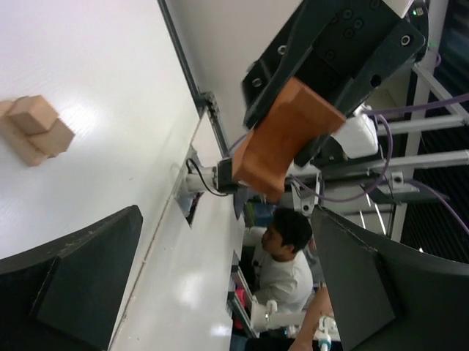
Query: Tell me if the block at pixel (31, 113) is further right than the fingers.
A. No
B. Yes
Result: A
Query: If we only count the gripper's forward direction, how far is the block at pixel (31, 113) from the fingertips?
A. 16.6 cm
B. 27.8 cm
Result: A
